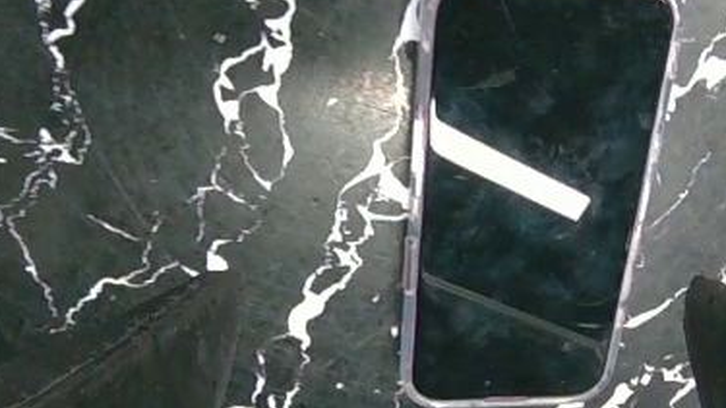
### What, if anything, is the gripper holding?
Nothing

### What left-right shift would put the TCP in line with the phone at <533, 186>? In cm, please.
2.1cm right

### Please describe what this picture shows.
A smartphone in a clear case lies on a dark marble-patterned surface with white veins, with two dark gripper fingers visible at the lower edges.

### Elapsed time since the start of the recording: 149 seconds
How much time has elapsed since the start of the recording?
149 seconds

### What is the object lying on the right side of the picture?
A smartphone in a clear case

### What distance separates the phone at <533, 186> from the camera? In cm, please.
23.7cm

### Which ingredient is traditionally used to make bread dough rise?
Yeast

